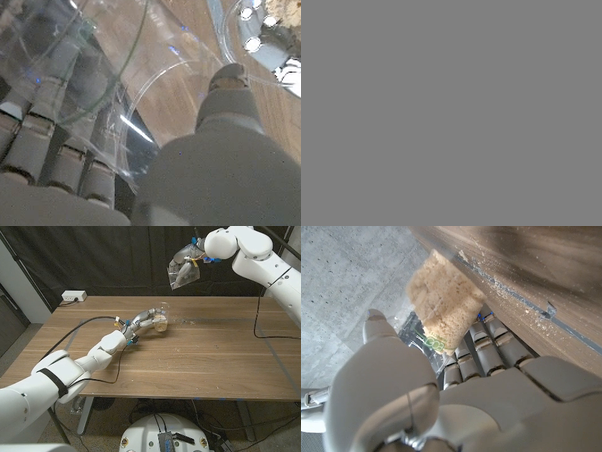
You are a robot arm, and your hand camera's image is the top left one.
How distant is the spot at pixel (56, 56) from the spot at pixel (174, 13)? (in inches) 15.3
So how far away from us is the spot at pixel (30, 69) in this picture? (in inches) 3.7
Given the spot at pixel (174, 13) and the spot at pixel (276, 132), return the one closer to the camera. spot at pixel (174, 13)
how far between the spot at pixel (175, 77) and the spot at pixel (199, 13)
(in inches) 14.1
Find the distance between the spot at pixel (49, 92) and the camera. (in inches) 3.9
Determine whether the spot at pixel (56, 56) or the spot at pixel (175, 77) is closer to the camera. spot at pixel (56, 56)
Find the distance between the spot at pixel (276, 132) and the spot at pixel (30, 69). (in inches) 22.0
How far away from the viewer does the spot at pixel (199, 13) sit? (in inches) 17.4
